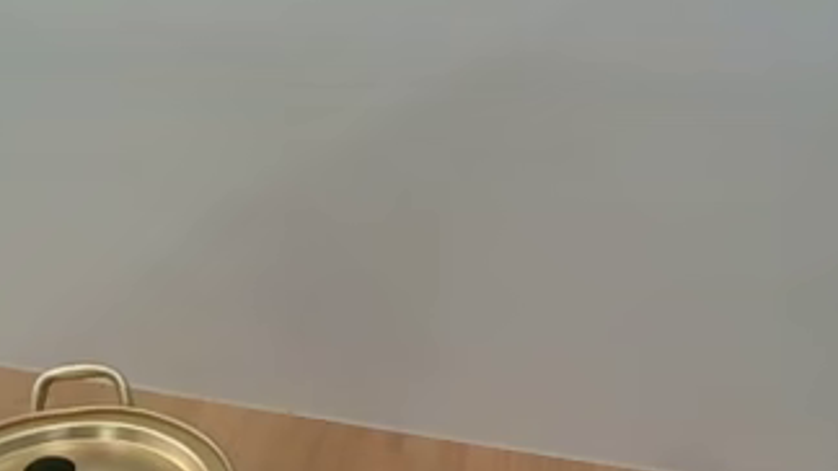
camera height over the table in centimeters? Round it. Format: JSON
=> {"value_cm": 41}
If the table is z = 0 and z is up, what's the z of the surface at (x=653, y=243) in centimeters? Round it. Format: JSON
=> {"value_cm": 16}
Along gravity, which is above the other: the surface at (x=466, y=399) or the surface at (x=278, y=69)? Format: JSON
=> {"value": "surface at (x=278, y=69)"}
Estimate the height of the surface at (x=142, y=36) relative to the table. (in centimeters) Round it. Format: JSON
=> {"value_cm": 25}
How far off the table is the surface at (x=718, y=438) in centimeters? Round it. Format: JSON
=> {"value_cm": 3}
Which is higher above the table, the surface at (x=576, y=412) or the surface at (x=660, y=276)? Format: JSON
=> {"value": "surface at (x=660, y=276)"}
